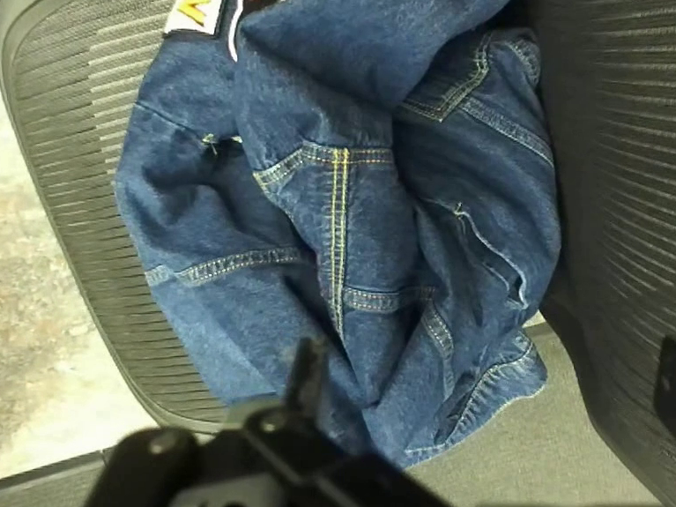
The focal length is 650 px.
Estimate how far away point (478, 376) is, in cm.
63.3
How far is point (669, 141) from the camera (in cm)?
36.2
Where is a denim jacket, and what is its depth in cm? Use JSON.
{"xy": [329, 215], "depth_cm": 42.4}
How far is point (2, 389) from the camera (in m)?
1.20
